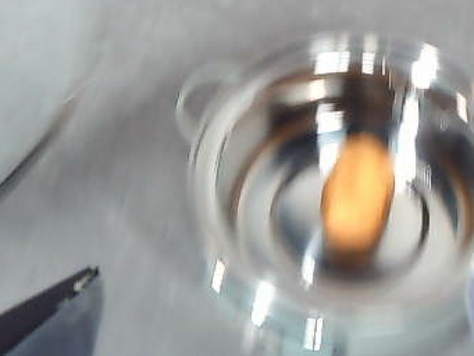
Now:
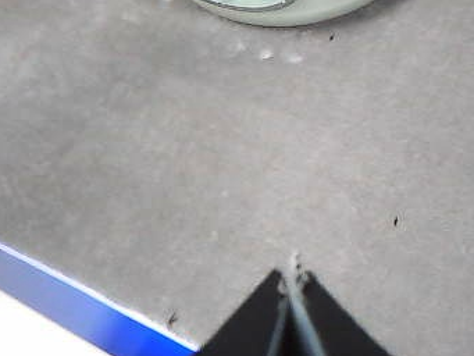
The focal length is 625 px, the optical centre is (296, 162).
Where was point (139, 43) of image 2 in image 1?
[175, 334]
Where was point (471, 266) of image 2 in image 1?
out of view
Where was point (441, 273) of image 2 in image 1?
out of view
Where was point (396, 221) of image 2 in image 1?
out of view
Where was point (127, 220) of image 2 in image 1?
out of view
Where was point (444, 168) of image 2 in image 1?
out of view
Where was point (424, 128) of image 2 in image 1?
out of view
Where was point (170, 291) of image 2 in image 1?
out of view
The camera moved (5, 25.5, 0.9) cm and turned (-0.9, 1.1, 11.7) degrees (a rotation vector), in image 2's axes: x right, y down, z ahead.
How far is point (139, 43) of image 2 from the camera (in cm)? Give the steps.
Same point in image 1: (175, 334)
Lens distortion: small
Corrected for the turn = (175, 334) rotated by (0.9, -1.1, -11.7) degrees = (200, 346)
Shift in y = 346 - 43 = 303 px
Pixels from centre = 346 - 162 = 184 px
Depth = (focal length * move down - pixels from centre * move ahead) / shift = (625 * 25.5 - 184 * 0.9) / 303 = (15937.5 - 165.6) / 303 = 15771.9 / 303 = 52.1 cm
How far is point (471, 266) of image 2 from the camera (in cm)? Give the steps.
Same point in image 1: out of view, so can't triangulate
Depth by eye ~ 39.9 cm
